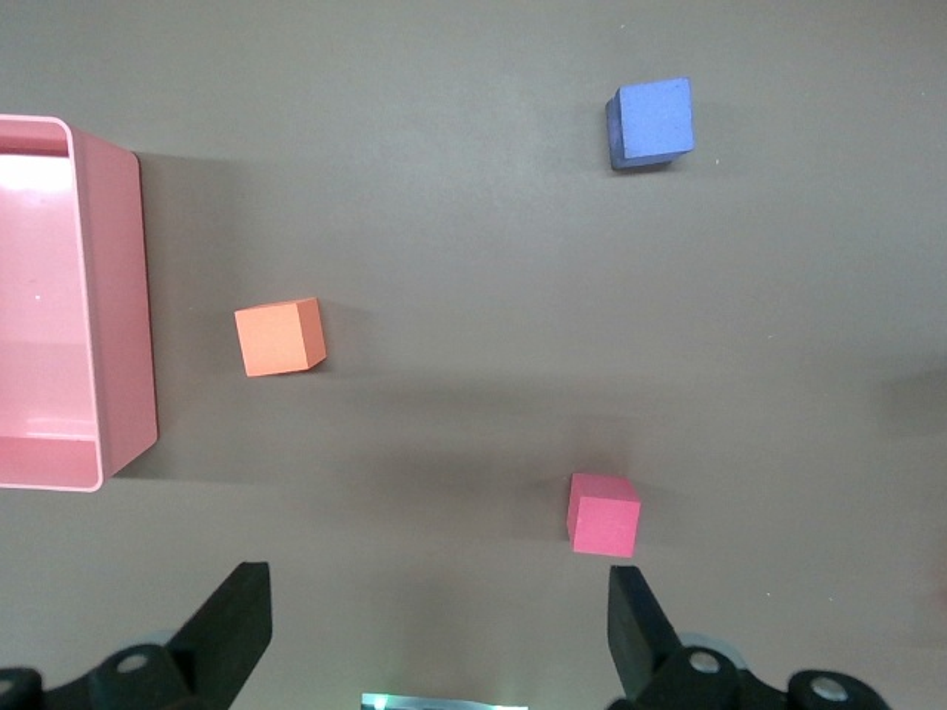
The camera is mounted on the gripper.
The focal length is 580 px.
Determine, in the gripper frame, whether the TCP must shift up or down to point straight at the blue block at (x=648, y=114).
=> Up
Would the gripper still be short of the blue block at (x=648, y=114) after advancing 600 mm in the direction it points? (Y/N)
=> N
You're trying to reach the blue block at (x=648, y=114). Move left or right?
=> Right
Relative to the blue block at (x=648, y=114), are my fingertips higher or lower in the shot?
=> Lower
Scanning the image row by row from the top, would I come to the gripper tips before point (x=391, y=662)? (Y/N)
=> Y
